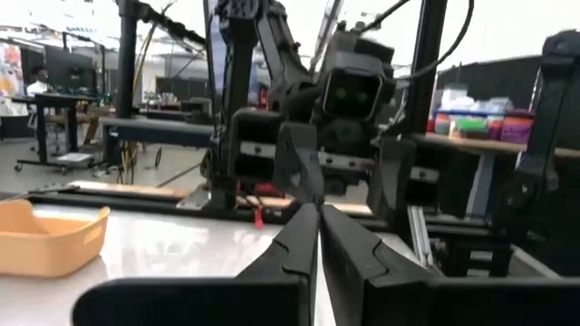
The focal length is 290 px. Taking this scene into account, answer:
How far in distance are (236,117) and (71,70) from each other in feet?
14.31

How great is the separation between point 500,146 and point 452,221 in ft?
4.68

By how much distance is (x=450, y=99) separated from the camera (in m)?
2.57

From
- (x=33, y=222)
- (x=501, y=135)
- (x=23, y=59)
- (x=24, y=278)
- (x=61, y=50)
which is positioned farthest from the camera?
(x=23, y=59)

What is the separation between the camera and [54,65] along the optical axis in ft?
11.19

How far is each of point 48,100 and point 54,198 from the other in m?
3.91

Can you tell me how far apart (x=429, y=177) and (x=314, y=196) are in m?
0.12

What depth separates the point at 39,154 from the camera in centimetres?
368.4

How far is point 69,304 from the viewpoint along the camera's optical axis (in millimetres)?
308

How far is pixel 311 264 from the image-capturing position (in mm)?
63

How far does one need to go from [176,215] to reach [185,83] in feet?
16.47

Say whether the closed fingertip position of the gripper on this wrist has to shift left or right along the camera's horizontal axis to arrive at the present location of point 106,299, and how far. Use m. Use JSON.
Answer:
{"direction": "left", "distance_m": 0.033}

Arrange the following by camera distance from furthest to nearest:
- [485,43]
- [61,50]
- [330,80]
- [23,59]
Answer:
[23,59], [61,50], [485,43], [330,80]

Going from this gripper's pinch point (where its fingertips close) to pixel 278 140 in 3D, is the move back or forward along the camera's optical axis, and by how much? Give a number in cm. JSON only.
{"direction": "forward", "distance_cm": 12.3}

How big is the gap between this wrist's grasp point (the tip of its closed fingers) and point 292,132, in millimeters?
119

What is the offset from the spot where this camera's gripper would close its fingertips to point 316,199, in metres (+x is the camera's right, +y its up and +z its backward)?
(0.004, -0.001, -0.064)

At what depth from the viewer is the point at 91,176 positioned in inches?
138.39

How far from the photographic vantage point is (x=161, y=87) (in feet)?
16.25

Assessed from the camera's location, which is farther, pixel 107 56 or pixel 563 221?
pixel 107 56

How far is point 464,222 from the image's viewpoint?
640 millimetres

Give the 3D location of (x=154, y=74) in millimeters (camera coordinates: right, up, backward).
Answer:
(-2312, 1524, -4886)

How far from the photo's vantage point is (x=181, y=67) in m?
4.97

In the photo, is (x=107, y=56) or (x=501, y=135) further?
(x=107, y=56)

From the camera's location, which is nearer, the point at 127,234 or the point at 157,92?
the point at 127,234

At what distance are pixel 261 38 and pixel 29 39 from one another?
602.6 cm

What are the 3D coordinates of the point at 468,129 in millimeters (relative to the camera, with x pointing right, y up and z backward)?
(1155, 240, -1909)

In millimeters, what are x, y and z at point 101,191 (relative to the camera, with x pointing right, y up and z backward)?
(-413, -56, -627)
